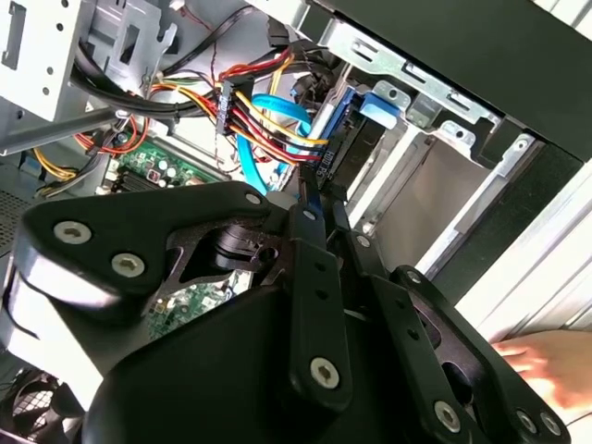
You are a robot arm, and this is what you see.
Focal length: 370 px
(1) What is the depth value of the spot at pixel (576,50) in centimeters?
Solution: 13.8 cm
(2) How far away from the viewer does the spot at pixel (104,303) sit in centimeters?
Solution: 6.5 cm
(3) The spot at pixel (95,383) is it farther from camera than the spot at pixel (226,193)? Write 1 for yes and 0 for no.
Solution: 0
(4) Distance, the spot at pixel (95,383) to the spot at pixel (226,193) in centimeters?
Solution: 5.9 cm
